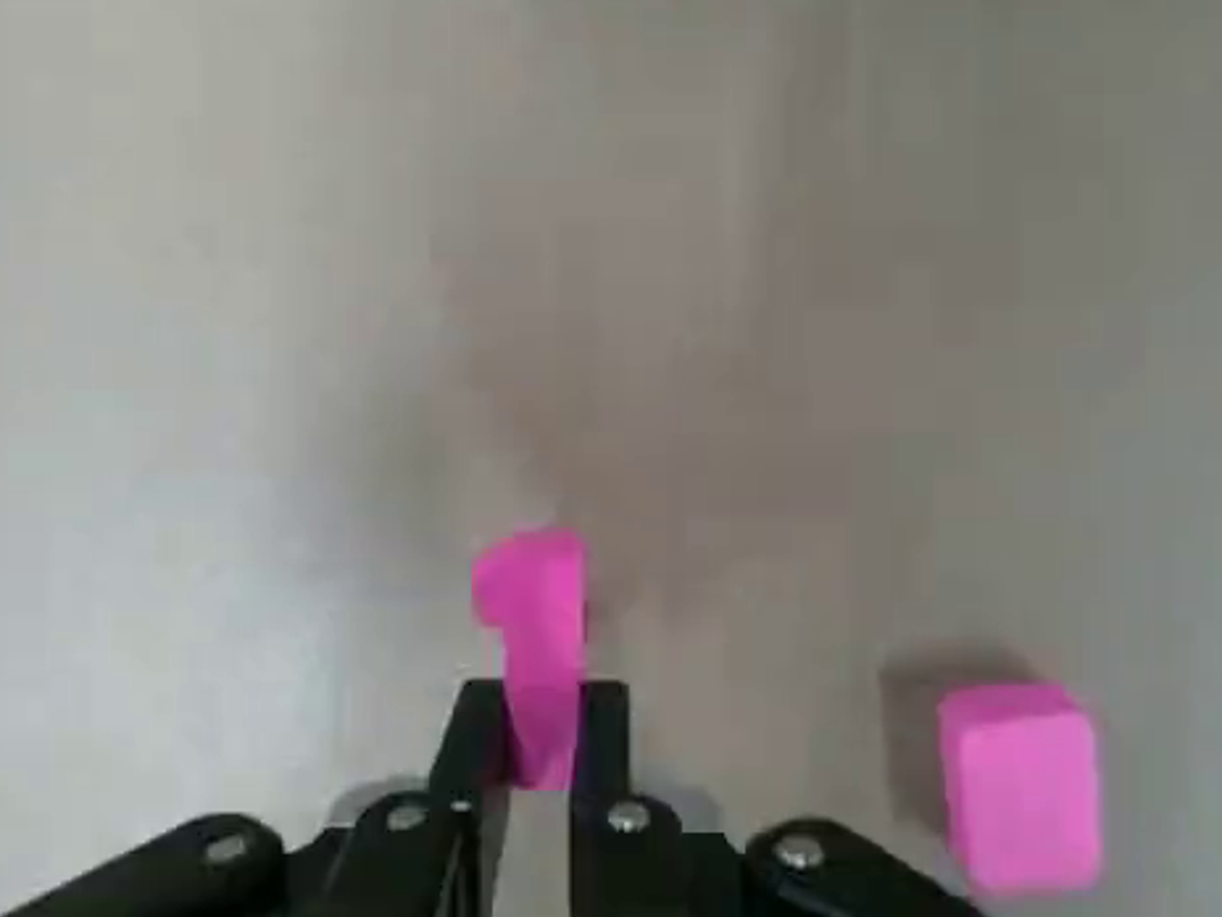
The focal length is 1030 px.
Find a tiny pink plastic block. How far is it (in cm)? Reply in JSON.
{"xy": [1023, 770], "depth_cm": 17.5}
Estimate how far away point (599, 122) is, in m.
0.169
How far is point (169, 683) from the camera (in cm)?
19.3
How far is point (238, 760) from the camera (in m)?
0.195
